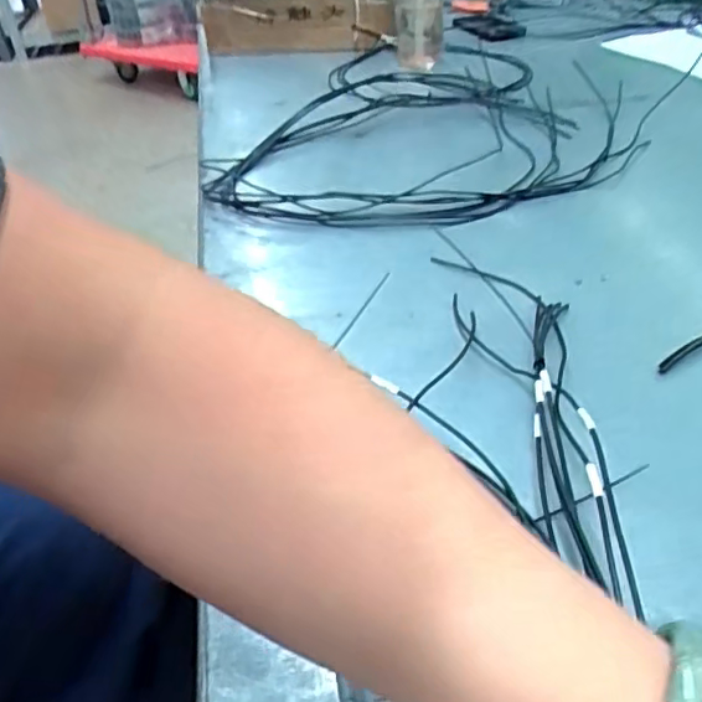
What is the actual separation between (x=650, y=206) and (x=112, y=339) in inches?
25.19

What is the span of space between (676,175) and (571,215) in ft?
0.519

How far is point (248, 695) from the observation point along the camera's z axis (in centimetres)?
31.0

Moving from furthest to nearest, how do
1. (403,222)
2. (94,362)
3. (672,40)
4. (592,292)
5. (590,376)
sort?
(672,40) > (403,222) > (592,292) > (590,376) > (94,362)

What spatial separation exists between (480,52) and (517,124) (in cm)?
40.0

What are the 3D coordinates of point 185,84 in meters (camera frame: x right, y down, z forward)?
(-0.536, -0.860, 2.250)

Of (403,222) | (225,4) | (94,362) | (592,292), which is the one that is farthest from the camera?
(225,4)

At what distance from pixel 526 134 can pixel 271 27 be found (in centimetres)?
52.5

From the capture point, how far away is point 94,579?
0.353m

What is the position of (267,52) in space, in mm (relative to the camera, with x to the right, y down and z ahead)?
(-147, -525, 1224)

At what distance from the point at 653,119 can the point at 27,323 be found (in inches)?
33.94

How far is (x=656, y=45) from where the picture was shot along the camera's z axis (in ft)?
4.312

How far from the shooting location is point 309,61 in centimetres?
115.1

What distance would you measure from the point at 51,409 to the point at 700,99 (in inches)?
38.43

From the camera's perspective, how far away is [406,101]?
36.30 inches

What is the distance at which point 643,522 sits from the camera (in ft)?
1.222

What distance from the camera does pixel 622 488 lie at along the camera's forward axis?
39.0 cm

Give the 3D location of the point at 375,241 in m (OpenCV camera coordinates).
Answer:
(0.023, -0.104, 0.660)

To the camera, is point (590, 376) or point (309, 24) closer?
point (590, 376)

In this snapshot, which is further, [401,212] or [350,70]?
[350,70]

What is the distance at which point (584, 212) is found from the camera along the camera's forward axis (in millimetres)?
689

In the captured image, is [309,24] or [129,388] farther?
[309,24]

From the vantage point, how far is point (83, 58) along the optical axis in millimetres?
2604
